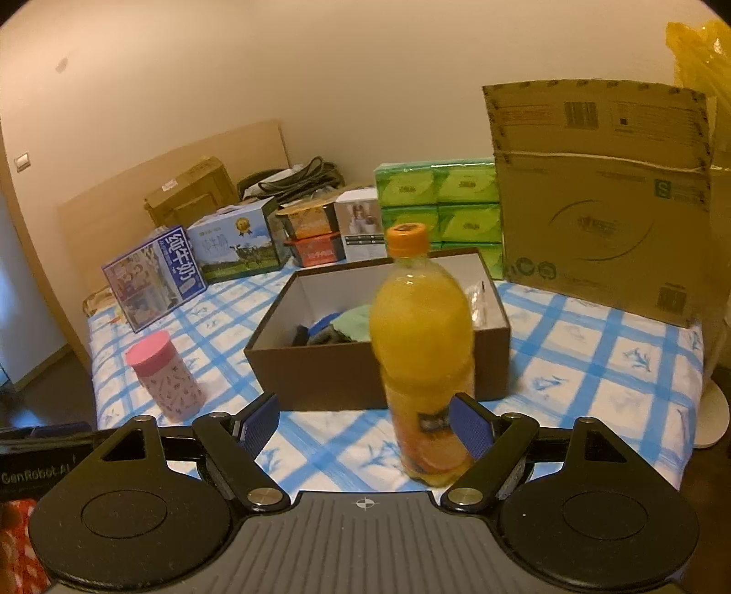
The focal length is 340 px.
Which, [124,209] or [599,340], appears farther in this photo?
[124,209]

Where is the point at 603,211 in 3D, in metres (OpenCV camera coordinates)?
(0.388, -0.169, 0.440)

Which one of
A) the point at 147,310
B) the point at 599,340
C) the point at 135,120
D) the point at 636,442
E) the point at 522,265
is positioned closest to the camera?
the point at 636,442

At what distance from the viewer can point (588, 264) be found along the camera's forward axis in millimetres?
512

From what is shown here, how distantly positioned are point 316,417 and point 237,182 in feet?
5.389

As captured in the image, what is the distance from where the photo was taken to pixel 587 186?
440mm

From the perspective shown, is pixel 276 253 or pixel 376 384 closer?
pixel 376 384

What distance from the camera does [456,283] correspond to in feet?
0.864

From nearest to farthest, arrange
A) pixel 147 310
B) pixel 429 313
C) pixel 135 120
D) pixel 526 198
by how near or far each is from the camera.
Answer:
pixel 429 313
pixel 526 198
pixel 147 310
pixel 135 120

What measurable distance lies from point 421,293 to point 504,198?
44.7 centimetres

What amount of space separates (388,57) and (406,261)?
1.312 meters

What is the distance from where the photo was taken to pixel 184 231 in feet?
3.002

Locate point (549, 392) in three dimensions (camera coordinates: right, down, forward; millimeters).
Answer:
(251, 106, 409)

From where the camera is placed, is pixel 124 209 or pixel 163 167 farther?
pixel 163 167

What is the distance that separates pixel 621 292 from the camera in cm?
48.1

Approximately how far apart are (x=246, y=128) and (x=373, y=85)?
2.717 ft

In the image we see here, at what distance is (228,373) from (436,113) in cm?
115.0

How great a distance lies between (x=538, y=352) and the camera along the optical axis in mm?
478

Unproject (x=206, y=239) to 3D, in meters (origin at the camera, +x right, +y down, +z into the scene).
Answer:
(-0.486, -0.232, 0.950)

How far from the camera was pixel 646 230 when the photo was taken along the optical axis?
15.49 inches

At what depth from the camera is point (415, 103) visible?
1.154 metres

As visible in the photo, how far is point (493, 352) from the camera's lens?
383 mm

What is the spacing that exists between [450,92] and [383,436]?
1.177m
